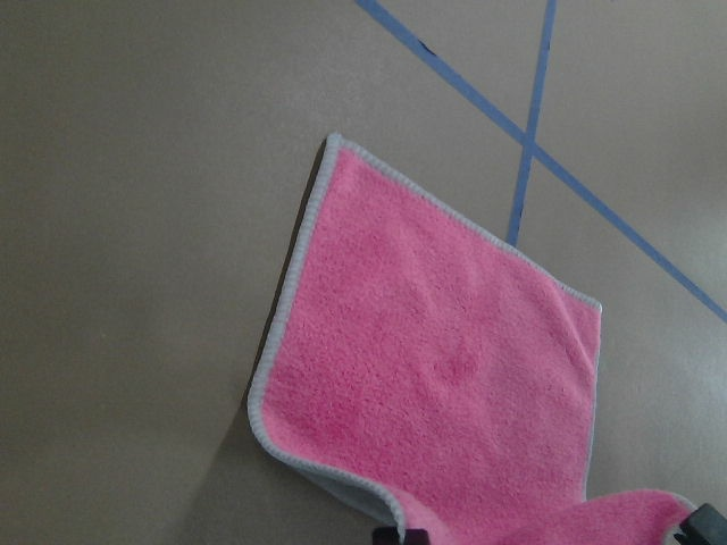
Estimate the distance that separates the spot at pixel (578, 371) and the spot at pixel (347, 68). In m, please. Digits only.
0.243

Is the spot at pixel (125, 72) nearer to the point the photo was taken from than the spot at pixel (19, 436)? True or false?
False

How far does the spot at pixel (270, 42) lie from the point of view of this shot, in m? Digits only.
0.244

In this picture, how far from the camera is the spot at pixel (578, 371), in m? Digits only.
0.353

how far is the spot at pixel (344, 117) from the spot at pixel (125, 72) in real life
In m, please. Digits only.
0.103

